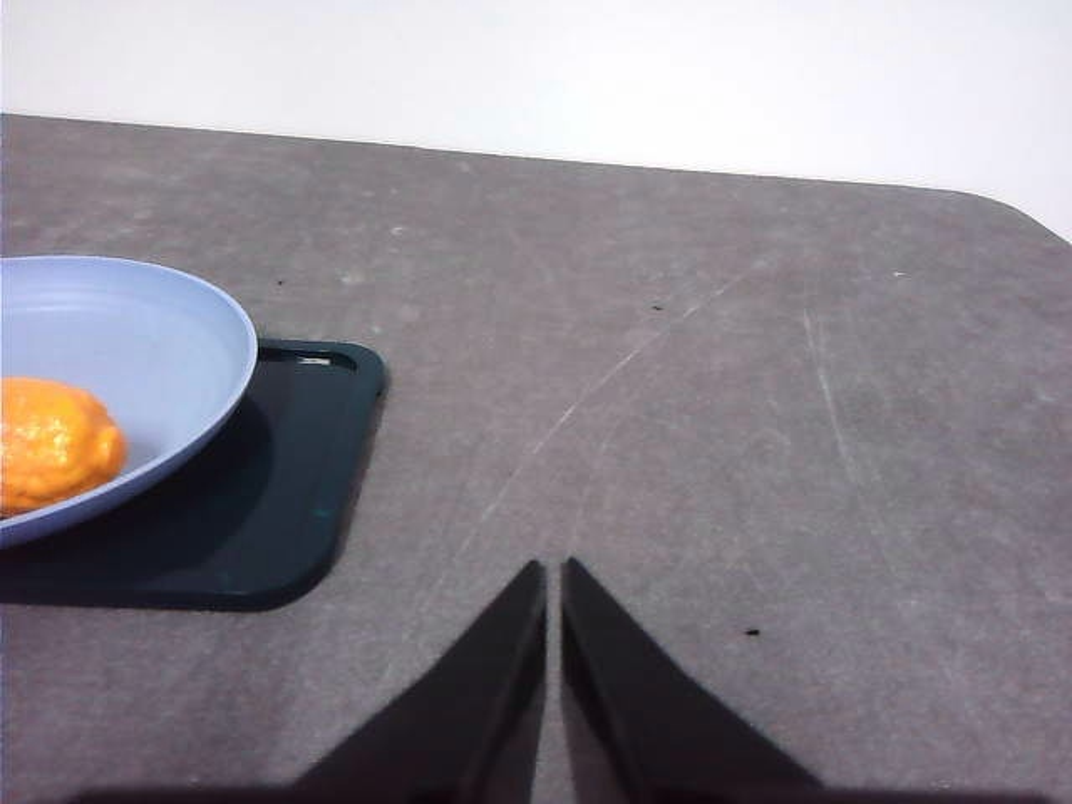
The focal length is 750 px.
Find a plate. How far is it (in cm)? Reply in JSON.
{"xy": [136, 344], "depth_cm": 35.9}
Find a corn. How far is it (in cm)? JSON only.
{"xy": [52, 446], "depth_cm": 24.6}
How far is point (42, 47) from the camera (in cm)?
63.7
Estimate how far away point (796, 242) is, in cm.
57.5
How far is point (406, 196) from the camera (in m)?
0.579
